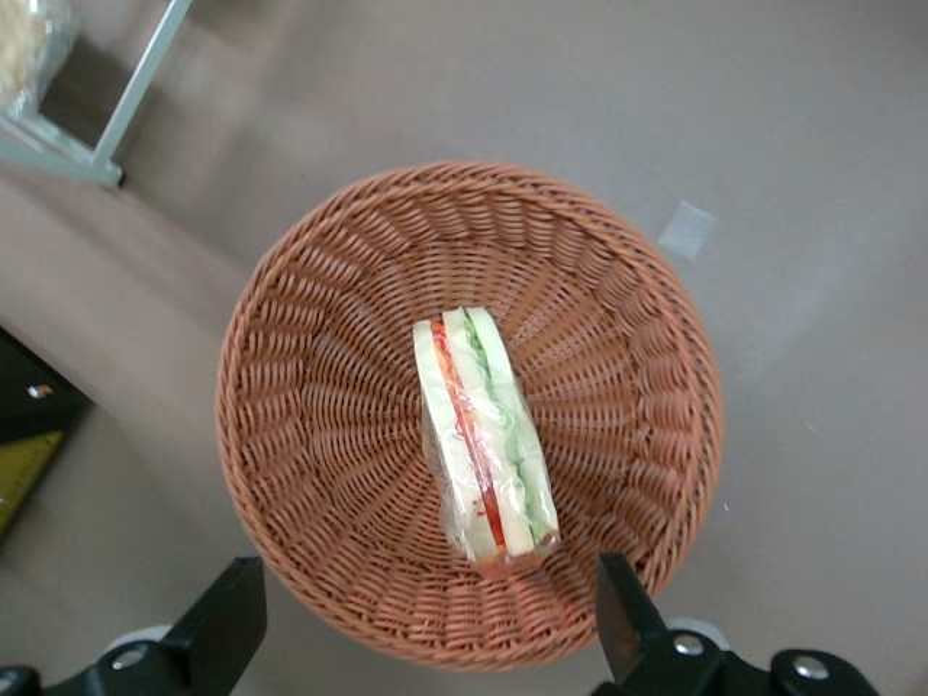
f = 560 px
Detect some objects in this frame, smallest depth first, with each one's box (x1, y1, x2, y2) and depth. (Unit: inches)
wrapped sandwich: [413, 307, 560, 570]; 10.7 in
black and yellow box: [0, 328, 88, 536]; 14.7 in
brown wicker basket: [218, 162, 722, 670]; 14.9 in

